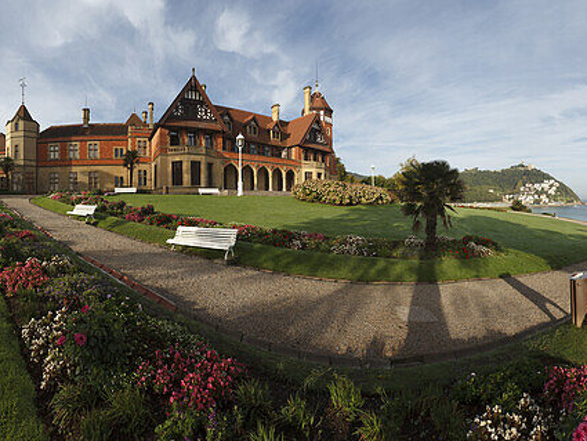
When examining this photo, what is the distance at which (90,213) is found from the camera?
16638 millimetres

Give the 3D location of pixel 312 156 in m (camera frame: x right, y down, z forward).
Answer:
(0.61, -7.32, 50.48)

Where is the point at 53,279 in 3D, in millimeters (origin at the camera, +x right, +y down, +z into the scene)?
(-4028, 991, 5964)

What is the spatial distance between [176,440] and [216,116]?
36.9m

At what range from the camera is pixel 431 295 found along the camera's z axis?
10.3 m

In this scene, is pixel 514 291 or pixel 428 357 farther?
pixel 514 291

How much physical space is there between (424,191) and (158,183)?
91.2 ft

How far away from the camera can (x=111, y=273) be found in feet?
28.7

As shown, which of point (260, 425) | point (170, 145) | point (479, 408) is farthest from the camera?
point (170, 145)

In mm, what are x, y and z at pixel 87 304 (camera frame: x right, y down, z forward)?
(-2854, 1152, 5037)

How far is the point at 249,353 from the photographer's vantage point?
572cm

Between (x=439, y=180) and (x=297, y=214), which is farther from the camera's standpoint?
(x=297, y=214)

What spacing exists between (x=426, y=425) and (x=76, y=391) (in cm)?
355

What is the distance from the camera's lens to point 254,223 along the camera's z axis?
18646 millimetres

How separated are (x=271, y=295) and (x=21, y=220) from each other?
37.1 feet

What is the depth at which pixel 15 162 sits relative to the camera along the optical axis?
38501mm

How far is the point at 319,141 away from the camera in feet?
167

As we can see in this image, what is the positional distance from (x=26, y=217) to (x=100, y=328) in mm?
15404

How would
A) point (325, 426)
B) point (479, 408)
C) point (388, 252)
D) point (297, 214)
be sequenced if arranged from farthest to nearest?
point (297, 214) → point (388, 252) → point (479, 408) → point (325, 426)

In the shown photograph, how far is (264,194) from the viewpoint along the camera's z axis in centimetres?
3676

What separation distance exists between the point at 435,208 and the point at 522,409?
9.46 metres

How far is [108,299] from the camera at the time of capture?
5.62 metres
